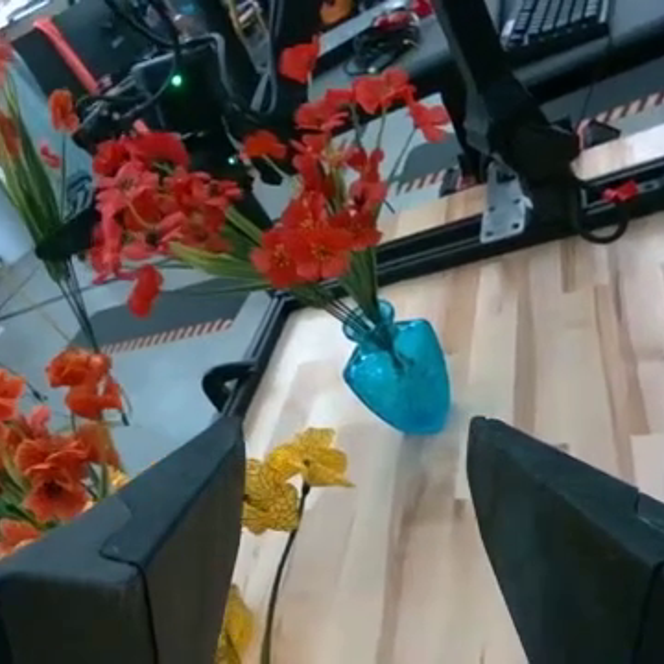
the blue vase forward separation from the fingertips along the approach axis: 37 centimeters
TCP lateral offset to the blue vase: 7 centimeters to the right
